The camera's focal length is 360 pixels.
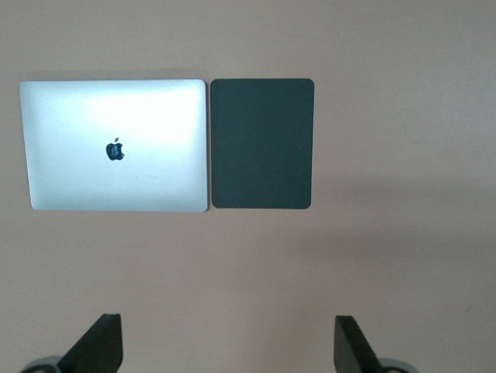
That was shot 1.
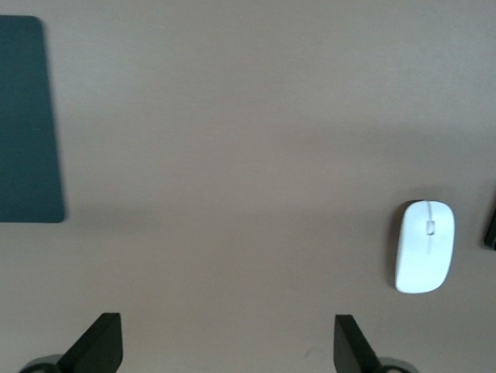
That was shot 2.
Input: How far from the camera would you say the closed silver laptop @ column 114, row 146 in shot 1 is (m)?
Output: 0.596 m
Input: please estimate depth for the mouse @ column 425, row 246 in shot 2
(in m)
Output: 0.392 m
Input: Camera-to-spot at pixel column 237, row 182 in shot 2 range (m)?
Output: 0.392 m
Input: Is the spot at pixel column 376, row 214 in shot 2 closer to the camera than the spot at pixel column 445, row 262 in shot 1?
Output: yes
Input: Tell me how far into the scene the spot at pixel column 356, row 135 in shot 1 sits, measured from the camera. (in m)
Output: 0.581 m
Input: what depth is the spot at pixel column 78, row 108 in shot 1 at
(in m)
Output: 0.592 m
